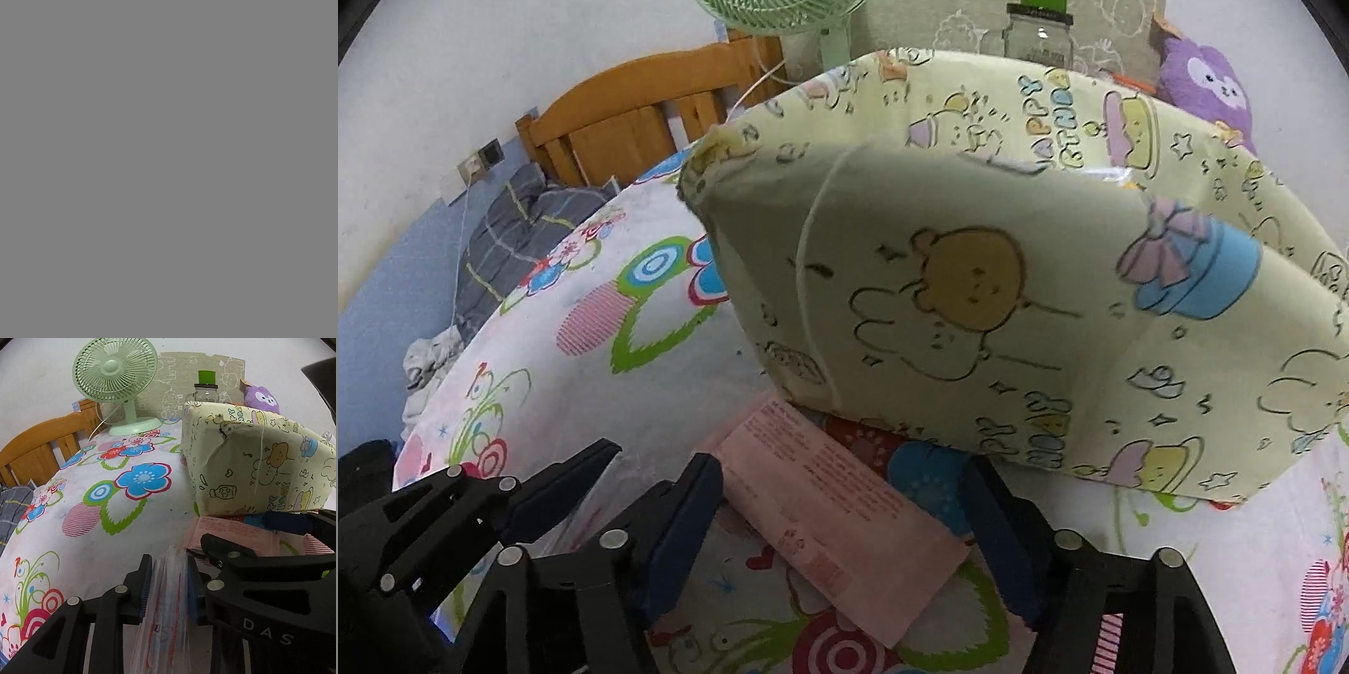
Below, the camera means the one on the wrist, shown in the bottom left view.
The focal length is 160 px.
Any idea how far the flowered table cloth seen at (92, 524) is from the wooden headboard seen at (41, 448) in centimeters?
71.9 cm

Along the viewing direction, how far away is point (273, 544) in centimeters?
12.4 cm

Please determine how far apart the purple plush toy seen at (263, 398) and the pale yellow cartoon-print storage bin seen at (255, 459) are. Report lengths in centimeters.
51.6 cm

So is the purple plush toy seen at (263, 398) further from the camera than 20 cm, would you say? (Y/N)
Y

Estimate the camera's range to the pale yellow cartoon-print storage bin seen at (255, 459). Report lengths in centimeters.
10.2 cm

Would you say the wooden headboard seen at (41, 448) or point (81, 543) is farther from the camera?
the wooden headboard seen at (41, 448)

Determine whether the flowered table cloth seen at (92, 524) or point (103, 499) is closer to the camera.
the flowered table cloth seen at (92, 524)

